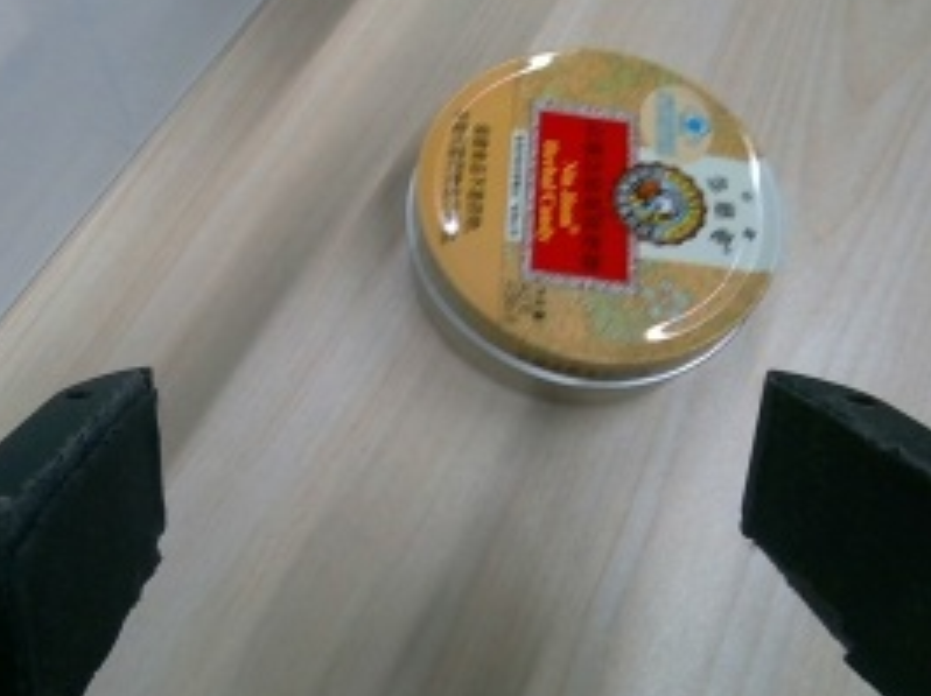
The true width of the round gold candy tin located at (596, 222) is 6.9 cm.
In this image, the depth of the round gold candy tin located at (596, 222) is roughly 14.2 cm.
